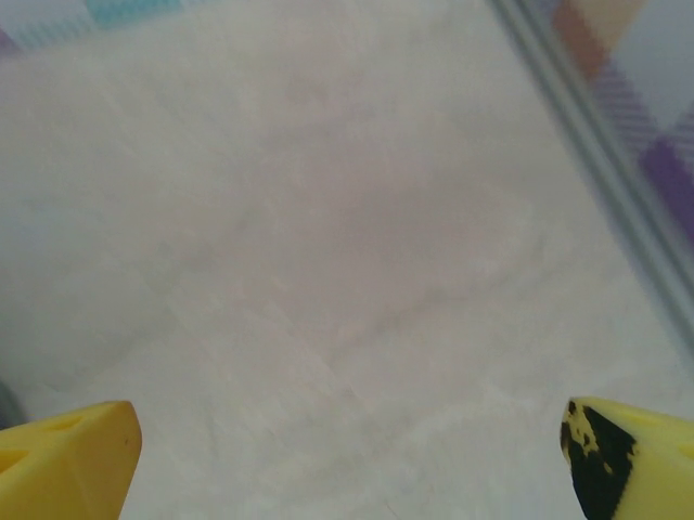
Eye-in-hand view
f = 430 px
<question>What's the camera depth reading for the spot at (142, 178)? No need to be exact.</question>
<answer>0.34m</answer>
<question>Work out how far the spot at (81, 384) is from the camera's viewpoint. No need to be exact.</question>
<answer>0.28m</answer>
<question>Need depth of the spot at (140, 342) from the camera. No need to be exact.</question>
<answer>0.29m</answer>
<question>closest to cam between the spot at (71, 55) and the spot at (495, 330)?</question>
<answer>The spot at (495, 330)</answer>
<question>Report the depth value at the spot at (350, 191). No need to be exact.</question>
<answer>0.32m</answer>
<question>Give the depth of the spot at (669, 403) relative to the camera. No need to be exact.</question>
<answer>0.25m</answer>
